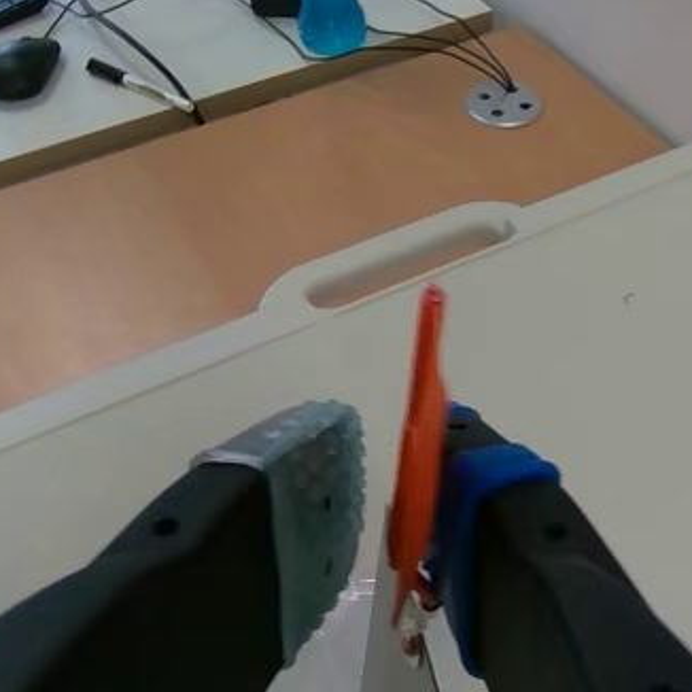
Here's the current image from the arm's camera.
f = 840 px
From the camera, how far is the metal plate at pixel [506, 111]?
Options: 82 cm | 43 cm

82 cm

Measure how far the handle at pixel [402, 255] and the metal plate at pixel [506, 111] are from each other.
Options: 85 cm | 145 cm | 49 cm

49 cm

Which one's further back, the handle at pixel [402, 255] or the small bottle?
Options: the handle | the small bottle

the small bottle

